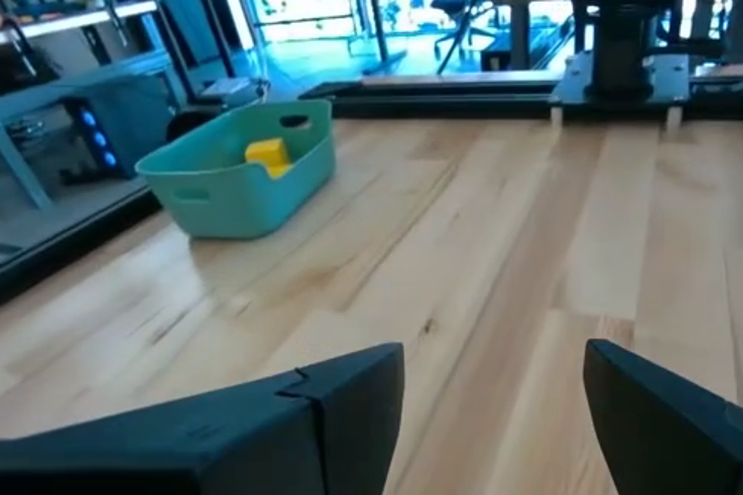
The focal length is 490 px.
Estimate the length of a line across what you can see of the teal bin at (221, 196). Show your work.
Physical span: about 15.6 cm
Edges: (171, 214), (330, 128)
Span in the image = sqrt((330 - 171)^2 + (214 - 128)^2) = 181 px
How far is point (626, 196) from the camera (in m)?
0.355
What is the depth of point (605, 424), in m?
0.093
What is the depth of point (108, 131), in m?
2.735
